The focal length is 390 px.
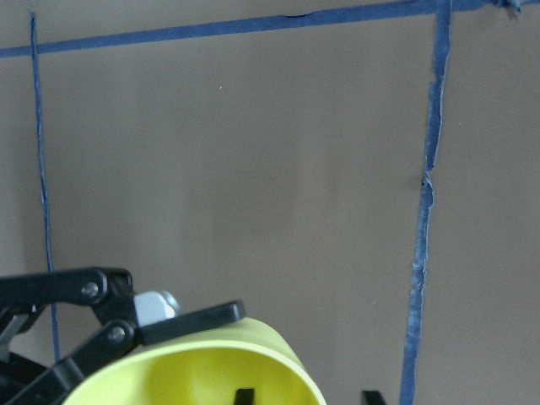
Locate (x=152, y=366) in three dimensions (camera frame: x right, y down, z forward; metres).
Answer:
(-0.052, 0.072, 0.170)

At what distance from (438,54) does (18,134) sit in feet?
1.456

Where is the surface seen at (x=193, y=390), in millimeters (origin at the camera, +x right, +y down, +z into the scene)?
(-36, 88, 181)

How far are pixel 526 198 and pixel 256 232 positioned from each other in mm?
194

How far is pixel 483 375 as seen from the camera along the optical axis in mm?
266

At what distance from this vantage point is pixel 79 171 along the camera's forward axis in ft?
1.348

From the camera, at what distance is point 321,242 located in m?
0.303

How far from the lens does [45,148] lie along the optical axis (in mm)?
429

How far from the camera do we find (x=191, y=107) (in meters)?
0.338

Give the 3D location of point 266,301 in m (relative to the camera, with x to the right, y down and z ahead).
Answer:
(-0.004, 0.086, 0.334)

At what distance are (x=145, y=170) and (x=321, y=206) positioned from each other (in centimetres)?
17.6

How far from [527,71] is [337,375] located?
253 millimetres

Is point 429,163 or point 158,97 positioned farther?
point 158,97

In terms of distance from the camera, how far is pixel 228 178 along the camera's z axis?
0.332 meters

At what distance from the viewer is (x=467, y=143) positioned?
25.0cm

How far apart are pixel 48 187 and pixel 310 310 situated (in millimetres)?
323

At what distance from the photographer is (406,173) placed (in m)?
0.269

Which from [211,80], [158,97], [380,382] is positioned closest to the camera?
[380,382]

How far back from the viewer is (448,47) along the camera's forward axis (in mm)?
247

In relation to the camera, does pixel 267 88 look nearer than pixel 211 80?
Yes

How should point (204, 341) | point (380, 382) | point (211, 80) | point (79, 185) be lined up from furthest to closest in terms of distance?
1. point (79, 185)
2. point (211, 80)
3. point (380, 382)
4. point (204, 341)

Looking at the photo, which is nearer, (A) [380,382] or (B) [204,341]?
(B) [204,341]

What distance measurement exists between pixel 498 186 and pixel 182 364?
213mm
